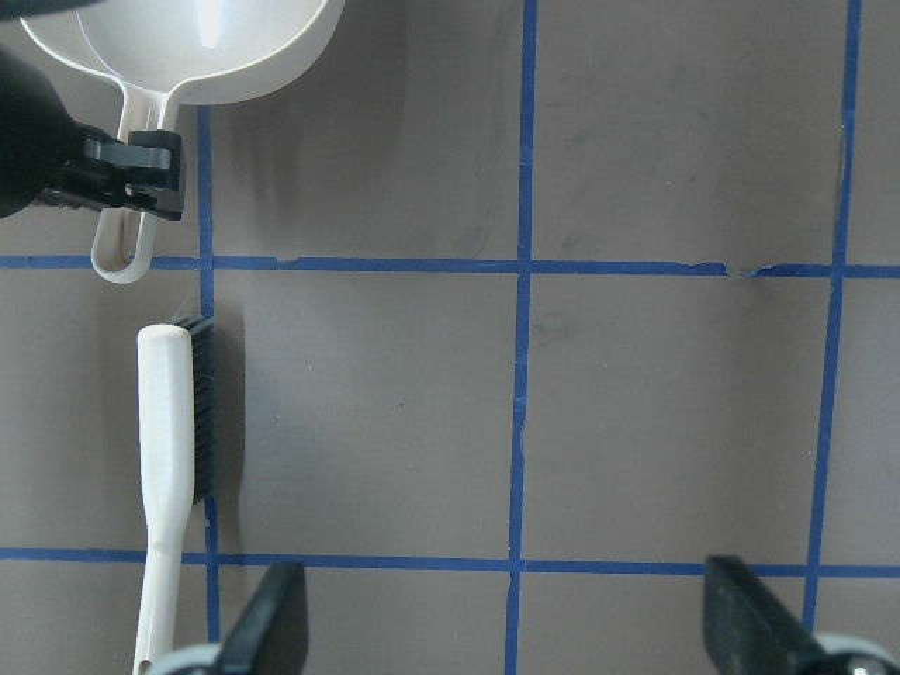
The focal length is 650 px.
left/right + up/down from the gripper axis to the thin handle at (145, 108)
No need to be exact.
20 centimetres left; 17 centimetres up
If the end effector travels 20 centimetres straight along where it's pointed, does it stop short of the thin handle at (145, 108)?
yep
